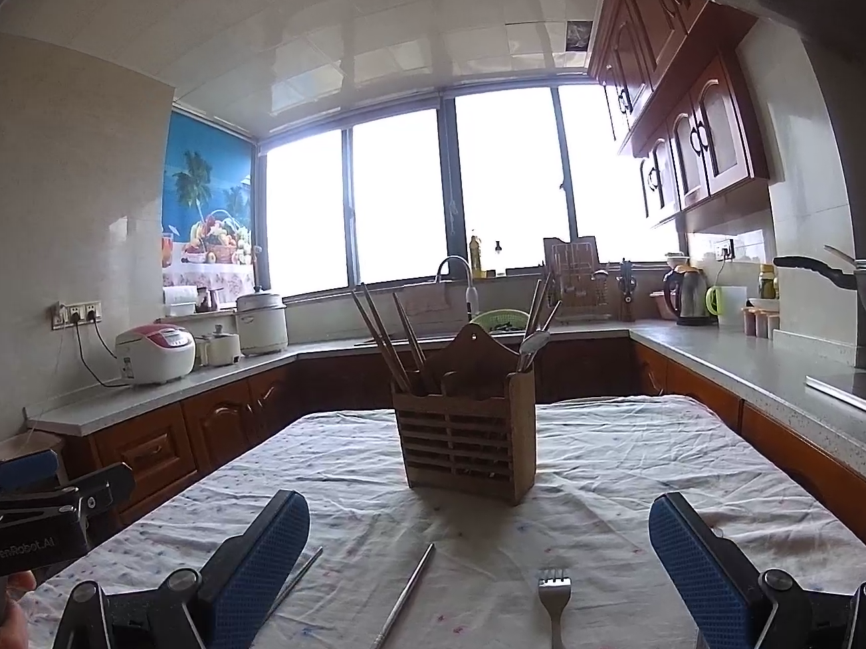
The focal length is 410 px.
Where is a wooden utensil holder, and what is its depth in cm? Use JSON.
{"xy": [462, 444], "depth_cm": 43.9}
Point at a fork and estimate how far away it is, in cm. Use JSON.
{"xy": [554, 585], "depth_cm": 26.3}
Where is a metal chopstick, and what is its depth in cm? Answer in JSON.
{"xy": [414, 579], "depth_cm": 30.2}
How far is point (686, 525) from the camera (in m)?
0.086
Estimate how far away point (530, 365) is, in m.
0.448
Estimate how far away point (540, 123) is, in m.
2.111
